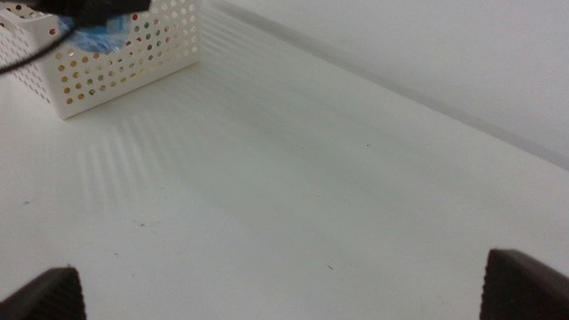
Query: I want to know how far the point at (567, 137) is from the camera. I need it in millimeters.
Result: Around 685 mm.
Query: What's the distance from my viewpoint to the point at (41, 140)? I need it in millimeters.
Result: I'd estimate 652 mm.
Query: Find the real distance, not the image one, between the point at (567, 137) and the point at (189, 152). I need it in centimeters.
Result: It comes to 45.8 cm.
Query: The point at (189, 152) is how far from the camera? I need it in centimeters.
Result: Close to 64.2 cm.
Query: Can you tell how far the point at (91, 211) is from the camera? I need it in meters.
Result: Around 0.562 m.
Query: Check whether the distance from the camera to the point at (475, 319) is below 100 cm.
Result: Yes
